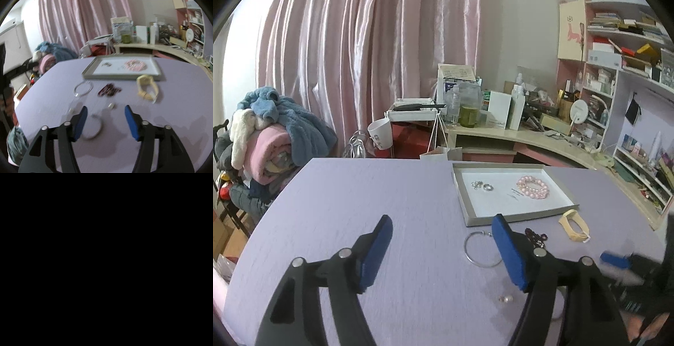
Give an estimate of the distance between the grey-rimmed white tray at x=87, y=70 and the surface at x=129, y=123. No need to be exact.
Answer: 304 mm.
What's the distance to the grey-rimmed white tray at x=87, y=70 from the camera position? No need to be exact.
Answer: 348 mm.
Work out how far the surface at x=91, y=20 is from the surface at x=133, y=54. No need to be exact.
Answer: 935 mm.
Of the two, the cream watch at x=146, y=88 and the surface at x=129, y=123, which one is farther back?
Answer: The cream watch at x=146, y=88.
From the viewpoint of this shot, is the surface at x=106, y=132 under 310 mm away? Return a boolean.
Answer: True
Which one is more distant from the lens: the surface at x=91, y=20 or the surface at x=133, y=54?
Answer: The surface at x=91, y=20.
